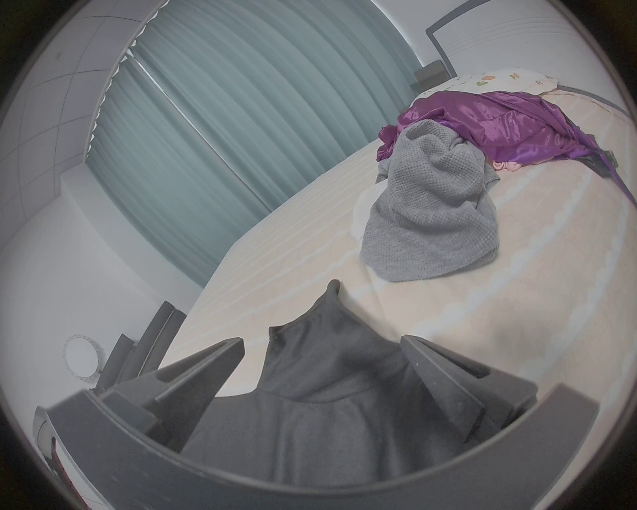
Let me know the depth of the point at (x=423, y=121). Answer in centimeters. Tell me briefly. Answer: Measured from the camera, the point at (x=423, y=121) is 14.8 centimeters away.
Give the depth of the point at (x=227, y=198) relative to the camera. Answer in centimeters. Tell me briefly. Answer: The distance from the camera to the point at (x=227, y=198) is 142.7 centimeters.
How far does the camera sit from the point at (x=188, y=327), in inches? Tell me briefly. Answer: Measured from the camera, the point at (x=188, y=327) is 23.4 inches away.
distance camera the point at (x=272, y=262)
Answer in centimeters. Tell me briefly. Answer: The depth of the point at (x=272, y=262) is 46.2 centimeters.
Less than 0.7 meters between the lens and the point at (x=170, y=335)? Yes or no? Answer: No.
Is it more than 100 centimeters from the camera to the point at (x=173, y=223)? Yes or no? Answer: Yes.
